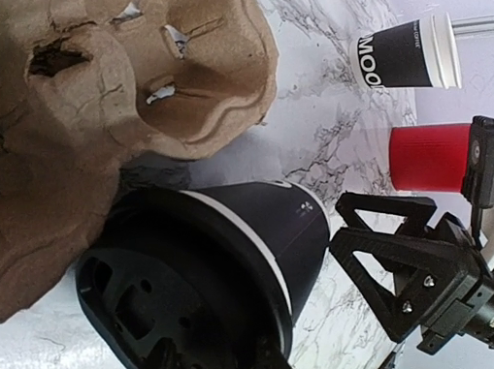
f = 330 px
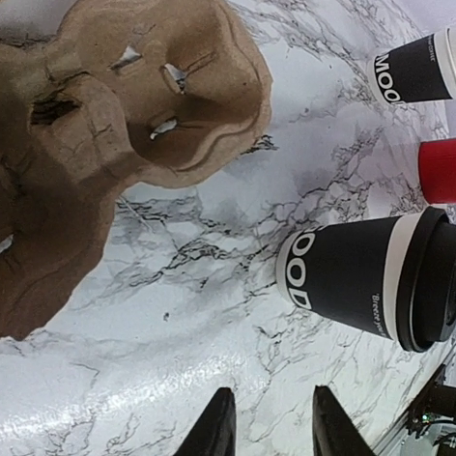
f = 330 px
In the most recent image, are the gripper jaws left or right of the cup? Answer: Left
